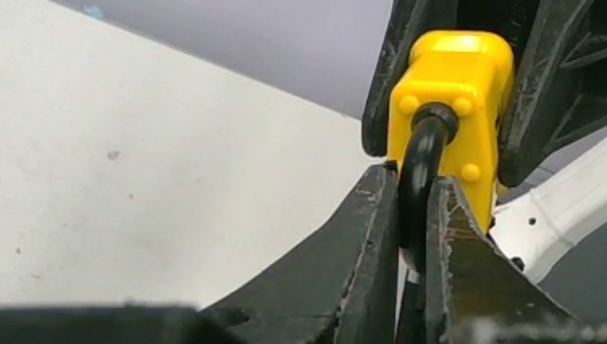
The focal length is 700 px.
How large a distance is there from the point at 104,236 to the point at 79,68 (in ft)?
0.71

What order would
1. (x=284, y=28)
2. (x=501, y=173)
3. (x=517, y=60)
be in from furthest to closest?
(x=284, y=28), (x=517, y=60), (x=501, y=173)

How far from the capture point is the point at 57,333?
37mm

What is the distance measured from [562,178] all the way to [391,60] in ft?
1.39

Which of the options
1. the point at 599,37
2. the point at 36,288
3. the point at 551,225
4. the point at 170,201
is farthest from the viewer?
the point at 170,201

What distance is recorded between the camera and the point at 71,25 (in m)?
0.84

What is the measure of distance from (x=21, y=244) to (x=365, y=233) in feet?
1.98

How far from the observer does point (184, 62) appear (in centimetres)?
85.3

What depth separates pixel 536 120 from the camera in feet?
0.56

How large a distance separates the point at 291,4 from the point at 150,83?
184 millimetres

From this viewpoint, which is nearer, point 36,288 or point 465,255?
point 465,255

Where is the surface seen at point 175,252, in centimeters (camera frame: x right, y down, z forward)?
(-11.3, 7.2, 68.6)

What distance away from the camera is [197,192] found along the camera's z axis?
735 mm

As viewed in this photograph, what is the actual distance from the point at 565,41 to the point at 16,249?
1.884 ft

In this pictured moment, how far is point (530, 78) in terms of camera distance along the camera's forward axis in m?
0.17

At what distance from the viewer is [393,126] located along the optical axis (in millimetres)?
163

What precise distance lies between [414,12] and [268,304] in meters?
0.13

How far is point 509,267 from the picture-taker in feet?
0.30

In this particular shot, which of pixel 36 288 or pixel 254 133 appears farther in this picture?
pixel 254 133

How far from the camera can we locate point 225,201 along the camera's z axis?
73.7 cm

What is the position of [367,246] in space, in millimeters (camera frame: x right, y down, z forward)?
(9, 10, 101)

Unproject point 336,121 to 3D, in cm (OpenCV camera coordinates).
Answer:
(4.2, -6.1, 85.4)

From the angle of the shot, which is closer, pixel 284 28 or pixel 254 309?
pixel 254 309
